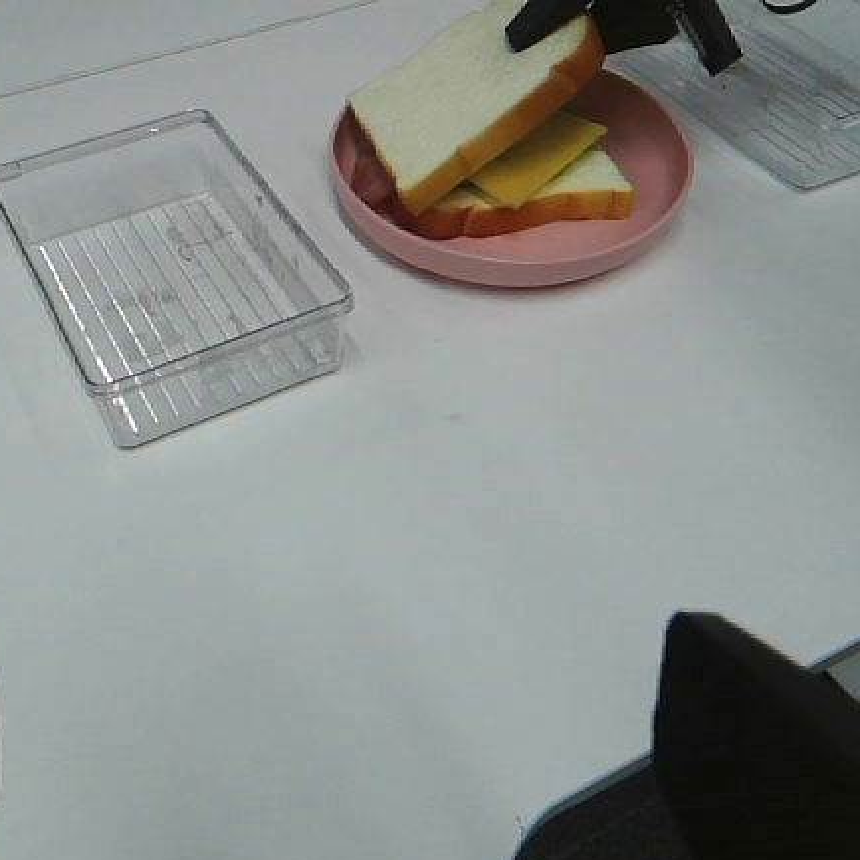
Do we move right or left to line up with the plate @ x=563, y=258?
right

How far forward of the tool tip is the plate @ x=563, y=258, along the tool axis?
~16.1 in

